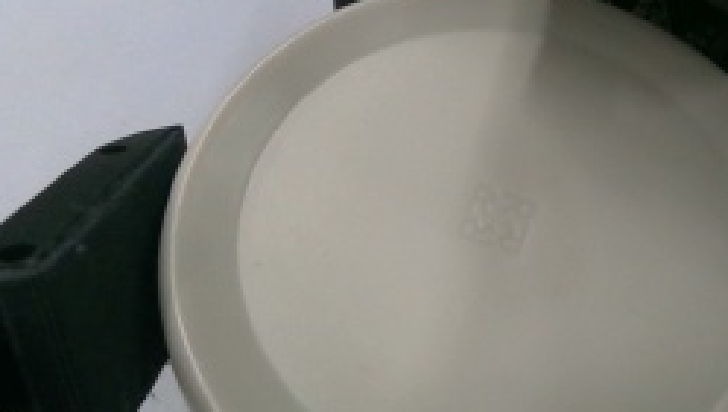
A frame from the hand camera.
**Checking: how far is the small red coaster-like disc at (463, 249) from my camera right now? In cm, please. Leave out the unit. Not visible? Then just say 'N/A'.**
N/A

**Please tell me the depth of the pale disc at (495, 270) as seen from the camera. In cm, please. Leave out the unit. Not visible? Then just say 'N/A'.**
7.2

